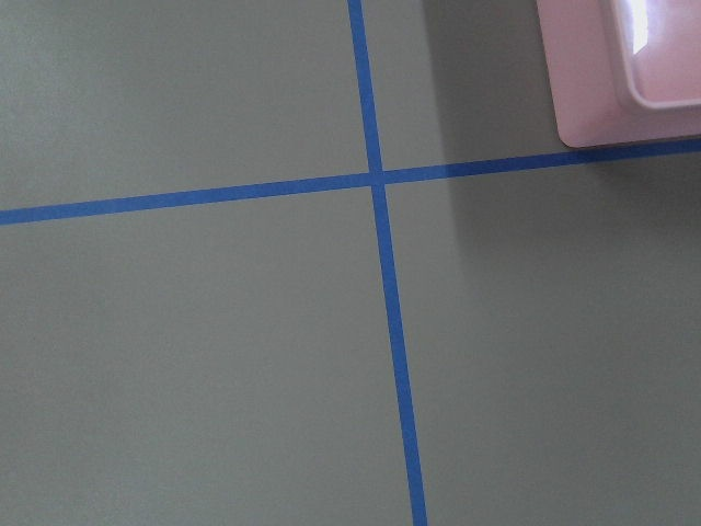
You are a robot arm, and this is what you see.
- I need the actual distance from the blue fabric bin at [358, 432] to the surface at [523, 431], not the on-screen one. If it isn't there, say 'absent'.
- absent
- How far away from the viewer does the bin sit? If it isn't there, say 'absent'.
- 0.329 m.
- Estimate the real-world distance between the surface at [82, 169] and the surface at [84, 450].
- 0.194 m.
